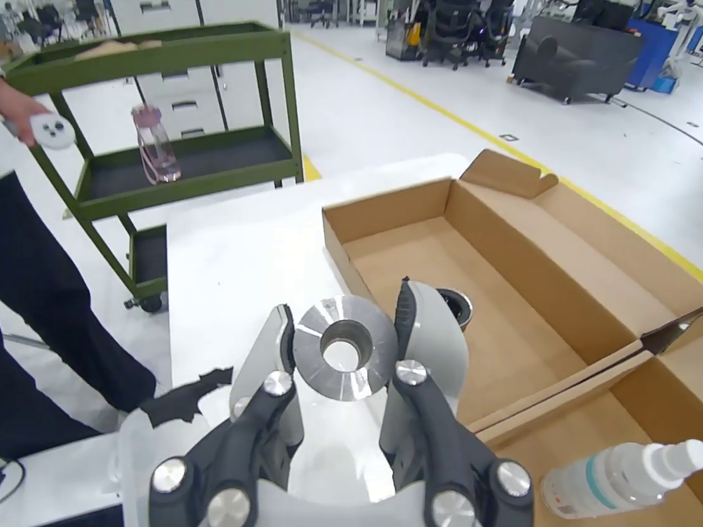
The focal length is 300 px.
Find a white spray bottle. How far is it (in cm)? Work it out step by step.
Position in the image: (616, 480)
Opposite edges: (619, 444), (633, 510)
Size in the image = sqrt((633 - 619)^2 + (510 - 444)^2) = 67 px
Real size ≈ 3.9 cm
Depth = focal length * real size / size in the image = 300 * 3.9 / 67 = 17.5 cm
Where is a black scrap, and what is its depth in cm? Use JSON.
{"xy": [182, 395], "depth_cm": 21.5}
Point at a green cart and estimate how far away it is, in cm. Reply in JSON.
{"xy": [164, 53], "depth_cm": 64.9}
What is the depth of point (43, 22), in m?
3.415
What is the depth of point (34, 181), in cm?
202.8
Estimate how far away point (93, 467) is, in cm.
51.0
